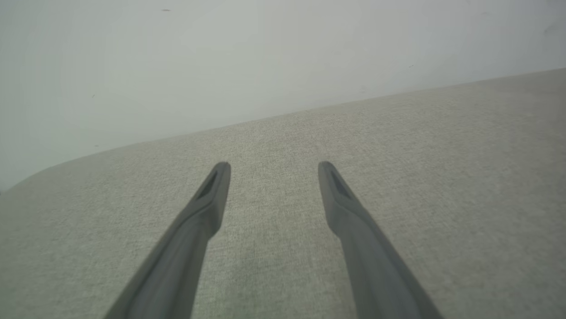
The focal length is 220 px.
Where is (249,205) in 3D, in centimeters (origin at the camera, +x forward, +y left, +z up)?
(17.2, 2.5, -3.6)

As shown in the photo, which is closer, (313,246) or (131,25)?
(313,246)

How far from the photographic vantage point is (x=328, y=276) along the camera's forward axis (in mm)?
121

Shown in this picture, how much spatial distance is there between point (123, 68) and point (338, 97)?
0.453m

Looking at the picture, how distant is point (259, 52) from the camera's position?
0.433 metres

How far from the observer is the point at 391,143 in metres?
0.210

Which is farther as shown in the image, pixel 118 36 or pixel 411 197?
pixel 118 36

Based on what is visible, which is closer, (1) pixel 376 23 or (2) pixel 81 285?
(2) pixel 81 285

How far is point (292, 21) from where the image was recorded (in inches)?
16.14

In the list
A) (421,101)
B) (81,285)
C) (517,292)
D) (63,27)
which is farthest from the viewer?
(63,27)

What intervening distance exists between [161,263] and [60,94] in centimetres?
58.1

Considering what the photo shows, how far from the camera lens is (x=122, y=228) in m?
0.174

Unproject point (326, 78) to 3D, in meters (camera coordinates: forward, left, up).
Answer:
(0.479, -0.095, 0.178)

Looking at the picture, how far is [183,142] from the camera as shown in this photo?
0.978ft

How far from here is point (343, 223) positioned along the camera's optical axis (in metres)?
0.076

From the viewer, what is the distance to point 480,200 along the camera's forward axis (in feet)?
0.469

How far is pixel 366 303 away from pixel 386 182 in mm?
126

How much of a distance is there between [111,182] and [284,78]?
1.179 feet

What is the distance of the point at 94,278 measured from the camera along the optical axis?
140mm

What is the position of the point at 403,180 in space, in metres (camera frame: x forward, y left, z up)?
(0.169, -0.093, -0.016)

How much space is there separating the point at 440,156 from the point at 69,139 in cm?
69.1

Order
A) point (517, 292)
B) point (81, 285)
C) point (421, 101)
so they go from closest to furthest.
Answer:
point (517, 292)
point (81, 285)
point (421, 101)

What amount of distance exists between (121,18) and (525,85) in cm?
64.8
